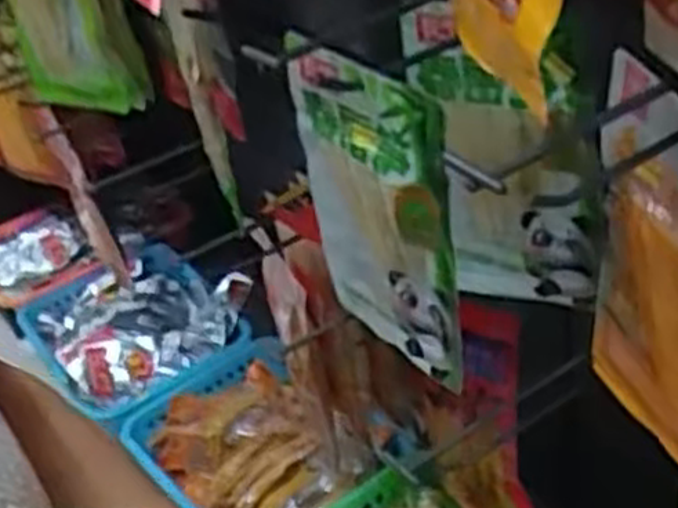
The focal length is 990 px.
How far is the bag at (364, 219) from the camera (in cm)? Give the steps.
Edge pixels: (358, 61), (417, 368)
Physical size ≈ 20.8 cm
Apparent size = √((417 - 358)² + (368 - 61)²) = 313 px
Distance = focal length × physical size / apparent size = 990 × 20.8 / 313 = 65.8 cm
